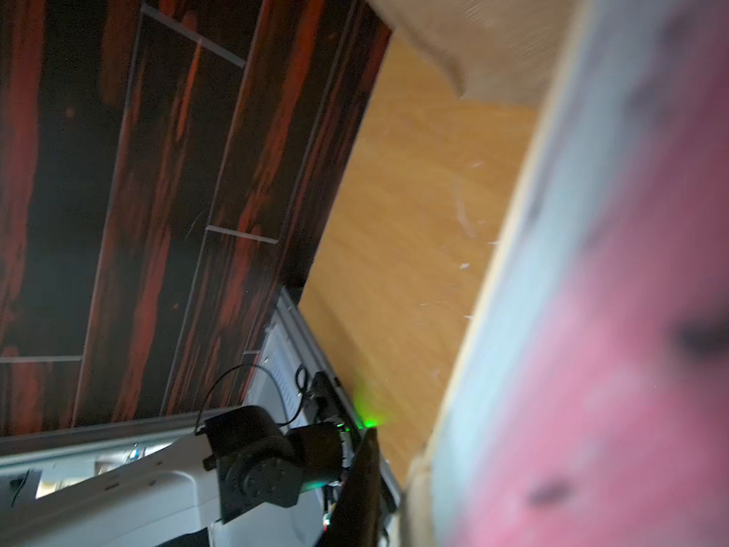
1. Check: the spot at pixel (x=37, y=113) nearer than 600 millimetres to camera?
yes
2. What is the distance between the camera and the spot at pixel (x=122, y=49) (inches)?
14.6
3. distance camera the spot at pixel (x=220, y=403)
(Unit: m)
0.680
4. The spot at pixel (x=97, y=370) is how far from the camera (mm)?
535
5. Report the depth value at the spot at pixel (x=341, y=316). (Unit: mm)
441
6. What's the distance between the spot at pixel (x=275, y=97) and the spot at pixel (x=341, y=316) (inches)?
12.4
